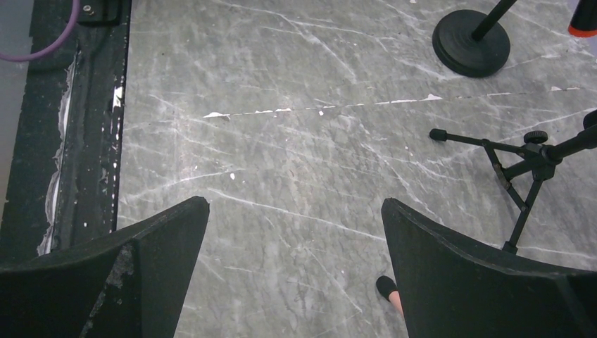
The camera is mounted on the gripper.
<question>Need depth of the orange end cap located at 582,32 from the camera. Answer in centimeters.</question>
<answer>35.8 centimeters.</answer>
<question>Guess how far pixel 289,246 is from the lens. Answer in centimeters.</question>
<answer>35.3 centimeters.</answer>
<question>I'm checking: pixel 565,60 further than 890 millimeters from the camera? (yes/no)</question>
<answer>No.</answer>
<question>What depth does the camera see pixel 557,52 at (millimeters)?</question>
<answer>475 millimeters.</answer>
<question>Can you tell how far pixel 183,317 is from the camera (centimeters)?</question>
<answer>32.2 centimeters.</answer>
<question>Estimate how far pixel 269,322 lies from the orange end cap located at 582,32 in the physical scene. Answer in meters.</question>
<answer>0.491 meters.</answer>
